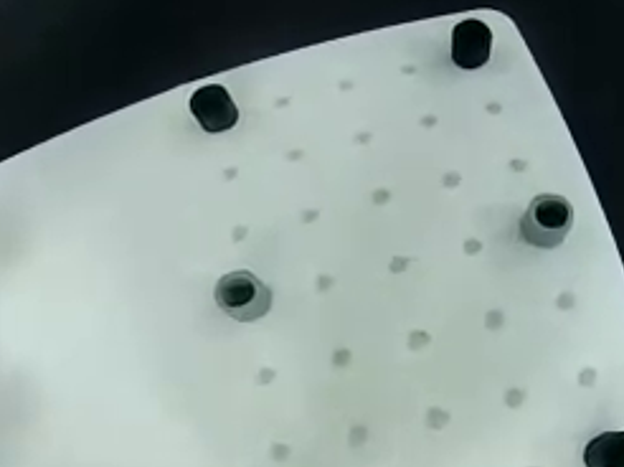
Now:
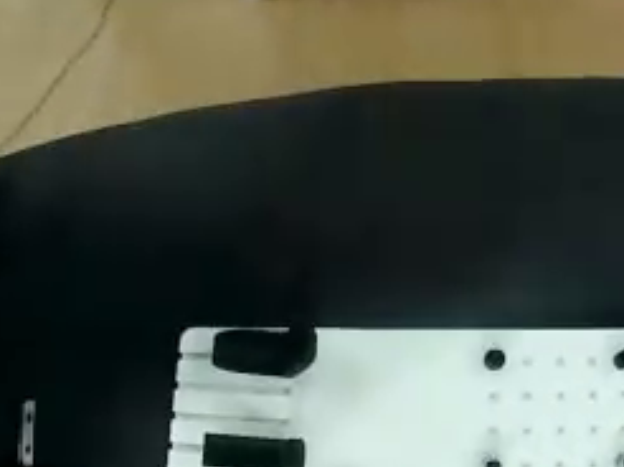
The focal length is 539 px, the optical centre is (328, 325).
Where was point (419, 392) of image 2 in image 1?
[102, 207]
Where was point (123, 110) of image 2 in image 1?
out of view
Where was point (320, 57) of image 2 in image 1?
hidden
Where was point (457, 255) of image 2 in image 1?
[161, 11]
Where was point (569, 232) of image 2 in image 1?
out of view
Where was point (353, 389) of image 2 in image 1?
[9, 239]
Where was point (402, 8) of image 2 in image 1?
out of view
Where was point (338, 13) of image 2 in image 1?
out of view
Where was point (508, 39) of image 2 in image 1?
out of view
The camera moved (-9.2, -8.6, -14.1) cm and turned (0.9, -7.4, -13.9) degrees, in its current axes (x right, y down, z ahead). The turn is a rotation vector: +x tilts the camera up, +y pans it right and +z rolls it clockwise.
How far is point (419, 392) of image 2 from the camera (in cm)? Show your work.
Match in image 1: (102, 207)
Lens distortion: too large to triangulate
Depth by eye ≈ 30.3 cm
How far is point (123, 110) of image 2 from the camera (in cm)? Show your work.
Match in image 1: out of view, so can't triangulate
Depth by eye ≈ 145.9 cm
